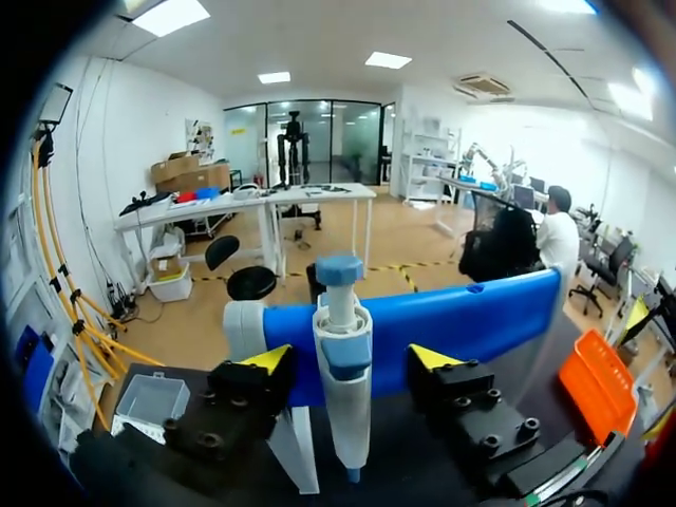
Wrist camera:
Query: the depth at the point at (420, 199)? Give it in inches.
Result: 170.2
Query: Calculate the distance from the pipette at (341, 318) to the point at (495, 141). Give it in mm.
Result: 6269
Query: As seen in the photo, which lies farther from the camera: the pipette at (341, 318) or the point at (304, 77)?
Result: point at (304, 77)
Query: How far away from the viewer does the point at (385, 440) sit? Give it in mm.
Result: 251
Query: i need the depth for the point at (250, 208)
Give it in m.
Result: 1.453
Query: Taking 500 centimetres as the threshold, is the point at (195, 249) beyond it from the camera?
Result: no
